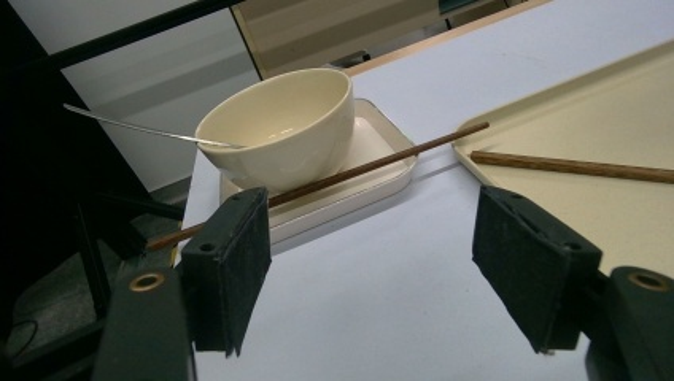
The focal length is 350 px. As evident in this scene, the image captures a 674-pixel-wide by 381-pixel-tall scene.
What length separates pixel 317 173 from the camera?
9.37 inches

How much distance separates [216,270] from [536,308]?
0.07 metres

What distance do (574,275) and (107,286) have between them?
4.493 ft

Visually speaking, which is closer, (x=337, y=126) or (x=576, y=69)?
(x=337, y=126)

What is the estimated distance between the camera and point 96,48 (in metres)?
0.94

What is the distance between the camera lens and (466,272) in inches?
7.09

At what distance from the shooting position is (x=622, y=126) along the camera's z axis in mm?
228

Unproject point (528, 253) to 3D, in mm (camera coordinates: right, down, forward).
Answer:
(45, 15, 81)

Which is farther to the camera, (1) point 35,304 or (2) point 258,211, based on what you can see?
(1) point 35,304

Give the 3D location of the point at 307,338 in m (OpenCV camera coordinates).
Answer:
(-0.016, 0.077, 0.177)

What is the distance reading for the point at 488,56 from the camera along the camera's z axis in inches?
14.72

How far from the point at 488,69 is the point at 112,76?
1.35 meters

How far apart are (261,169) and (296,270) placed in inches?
2.68

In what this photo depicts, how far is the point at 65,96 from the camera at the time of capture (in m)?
1.03

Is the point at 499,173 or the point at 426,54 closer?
the point at 499,173

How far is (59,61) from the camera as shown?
0.94 meters

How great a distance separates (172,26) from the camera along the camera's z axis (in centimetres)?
96.0

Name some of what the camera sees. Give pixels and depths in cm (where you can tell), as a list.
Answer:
- dish chopstick (318, 184): 23.7 cm
- bowl (278, 132)
- tray chopstick (573, 167): 20.7 cm
